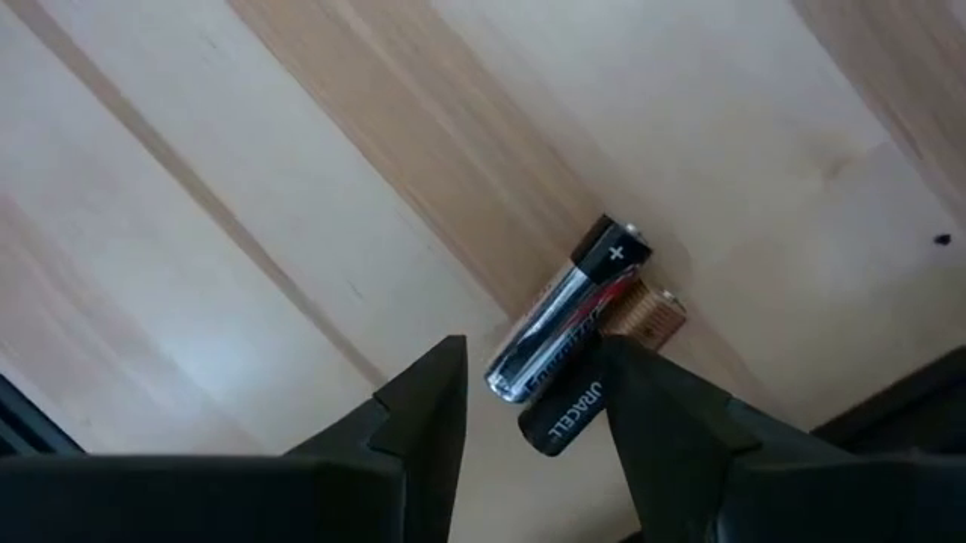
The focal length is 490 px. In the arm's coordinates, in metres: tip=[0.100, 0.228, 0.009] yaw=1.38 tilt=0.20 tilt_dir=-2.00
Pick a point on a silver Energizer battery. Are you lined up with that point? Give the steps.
Silver Energizer battery: at (612, 251)
Going straight down, the gripper lands at: (538, 355)
Offset right in the picture: about 0.015 m
Offset up in the picture: about 0.024 m
Picture right, in the arm's axes = (cos(yaw), sin(yaw)) = (cos(1.38), sin(1.38)) = (0.190, 0.982)
Picture up, in the arm's axes = (-sin(yaw), cos(yaw)) = (-0.982, 0.190)
Move = offset right * picture right + offset up * picture up = 0.015 * (0.190, 0.982) + 0.024 * (-0.982, 0.190) = (-0.021, 0.019) m
Goal = tip + move = (0.100, 0.228) + (-0.021, 0.019) = (0.079, 0.247) m
Length of the move = sqrt((-0.021)^2 + 0.019^2) = 0.028 m
Lined up (within 0.02 m)? 0.028 >= 0.02, so no
